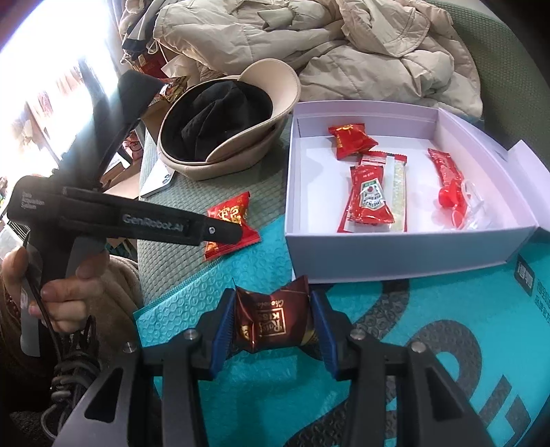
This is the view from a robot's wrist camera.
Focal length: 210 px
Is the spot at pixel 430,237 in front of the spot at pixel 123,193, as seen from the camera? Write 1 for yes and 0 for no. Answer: 1
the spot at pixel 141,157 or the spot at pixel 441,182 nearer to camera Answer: the spot at pixel 441,182
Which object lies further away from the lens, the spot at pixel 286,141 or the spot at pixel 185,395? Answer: the spot at pixel 286,141
